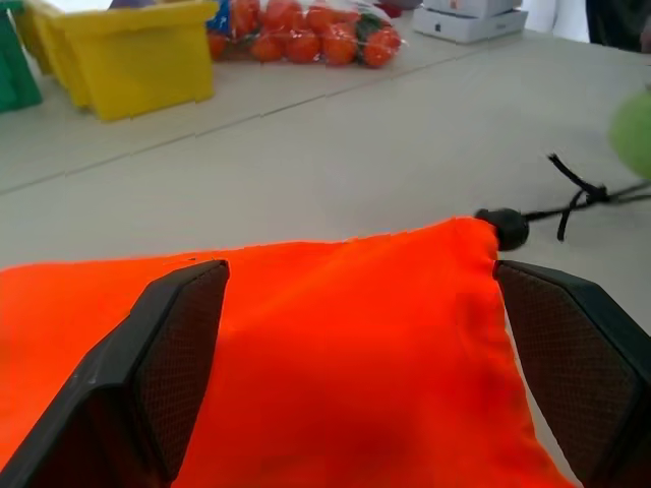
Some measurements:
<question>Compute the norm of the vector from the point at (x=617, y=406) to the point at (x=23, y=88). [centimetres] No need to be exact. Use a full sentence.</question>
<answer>The estimated distance from the point at (x=23, y=88) to the point at (x=617, y=406) is 42 centimetres.</answer>
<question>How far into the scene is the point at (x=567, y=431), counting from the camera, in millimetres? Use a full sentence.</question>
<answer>The point at (x=567, y=431) sits 73 millimetres from the camera.</answer>
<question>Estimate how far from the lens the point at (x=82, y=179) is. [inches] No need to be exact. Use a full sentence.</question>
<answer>The point at (x=82, y=179) sits 10 inches from the camera.</answer>
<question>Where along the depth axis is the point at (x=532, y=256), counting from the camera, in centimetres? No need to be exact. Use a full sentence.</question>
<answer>The point at (x=532, y=256) is at a depth of 20 centimetres.</answer>
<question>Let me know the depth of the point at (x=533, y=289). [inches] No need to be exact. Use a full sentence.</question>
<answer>From where the picture was taken, the point at (x=533, y=289) is about 3 inches away.</answer>
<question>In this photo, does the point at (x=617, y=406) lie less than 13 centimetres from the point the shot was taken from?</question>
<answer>Yes</answer>
